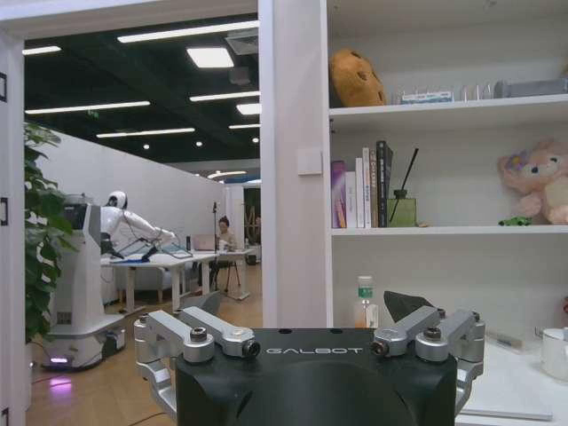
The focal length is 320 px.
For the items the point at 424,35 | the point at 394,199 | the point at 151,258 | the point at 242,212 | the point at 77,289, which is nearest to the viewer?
the point at 394,199

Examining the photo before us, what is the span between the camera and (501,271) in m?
1.095

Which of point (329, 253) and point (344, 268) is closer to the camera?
point (329, 253)

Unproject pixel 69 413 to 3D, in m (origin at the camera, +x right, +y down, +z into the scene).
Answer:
(-1.240, 1.233, 1.932)

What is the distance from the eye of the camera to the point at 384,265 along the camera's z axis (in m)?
1.156

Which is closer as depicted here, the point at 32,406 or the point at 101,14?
the point at 101,14

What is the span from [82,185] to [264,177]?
146.41 inches

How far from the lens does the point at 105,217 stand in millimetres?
2854

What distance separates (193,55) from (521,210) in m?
4.987

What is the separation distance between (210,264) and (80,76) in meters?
4.356

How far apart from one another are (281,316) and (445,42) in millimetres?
1141

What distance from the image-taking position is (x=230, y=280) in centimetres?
539.0

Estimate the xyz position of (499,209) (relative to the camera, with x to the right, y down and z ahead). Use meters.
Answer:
(0.763, -0.001, 1.083)

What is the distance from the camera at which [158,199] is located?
5.403 meters

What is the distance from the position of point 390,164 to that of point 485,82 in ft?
1.391

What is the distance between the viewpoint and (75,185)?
12.987 ft

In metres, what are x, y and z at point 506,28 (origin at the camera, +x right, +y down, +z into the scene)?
(0.769, -0.600, 1.062)

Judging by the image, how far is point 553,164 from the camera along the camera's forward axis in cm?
97.6

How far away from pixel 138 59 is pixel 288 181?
16.370 feet

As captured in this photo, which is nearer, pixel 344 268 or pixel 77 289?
pixel 344 268

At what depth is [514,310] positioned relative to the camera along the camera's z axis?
109.0cm

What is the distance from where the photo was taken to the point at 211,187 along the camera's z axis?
6.641m

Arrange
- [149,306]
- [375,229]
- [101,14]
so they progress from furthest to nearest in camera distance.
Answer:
1. [149,306]
2. [101,14]
3. [375,229]
